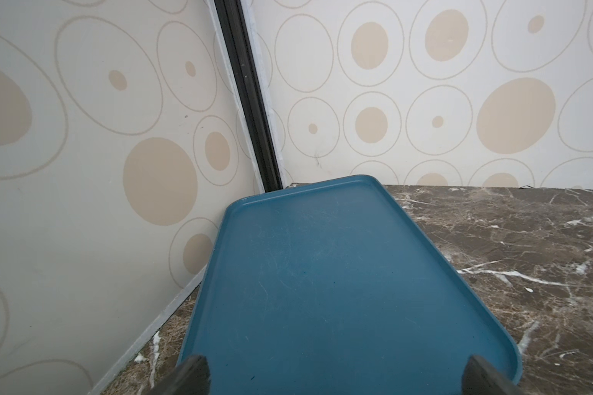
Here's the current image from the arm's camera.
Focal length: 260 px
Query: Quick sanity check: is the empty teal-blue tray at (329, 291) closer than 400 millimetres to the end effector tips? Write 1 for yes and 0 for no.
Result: 1
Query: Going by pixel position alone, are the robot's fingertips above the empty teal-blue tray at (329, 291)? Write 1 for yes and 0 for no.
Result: 0
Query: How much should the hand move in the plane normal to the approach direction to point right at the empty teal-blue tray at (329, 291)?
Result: left by 4 millimetres, down by 101 millimetres
